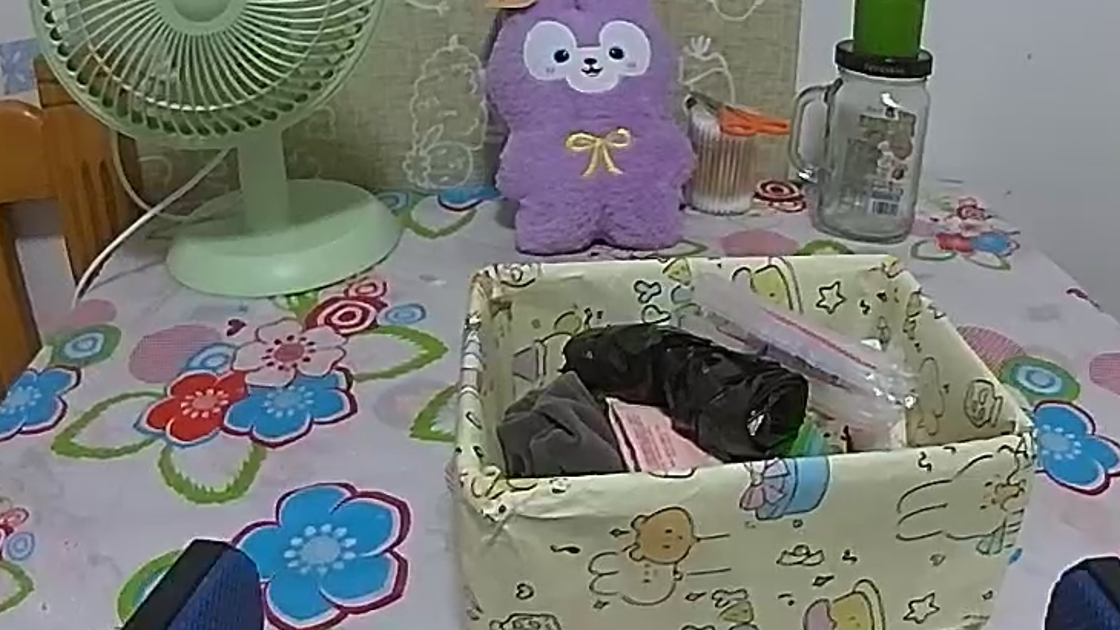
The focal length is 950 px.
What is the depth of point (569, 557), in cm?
28.4
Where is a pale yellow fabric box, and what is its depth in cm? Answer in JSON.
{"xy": [734, 560], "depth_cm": 29.7}
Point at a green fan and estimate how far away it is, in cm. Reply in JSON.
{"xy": [212, 23], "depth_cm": 46.6}
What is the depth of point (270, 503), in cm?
40.5
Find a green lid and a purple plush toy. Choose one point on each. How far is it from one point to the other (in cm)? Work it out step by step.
Green lid: at (889, 22), depth ≈ 63.3 cm
Purple plush toy: at (591, 131), depth ≈ 64.1 cm
Gap in the image plane ≈ 22.3 cm
Depth gap = 64.1 − 63.3 = 0.8 cm
Straight-line distance = √(gap in the image plane² + depth gap²) = √(22.3² + 0.8²) = 22.3 cm
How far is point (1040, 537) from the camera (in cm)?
39.8
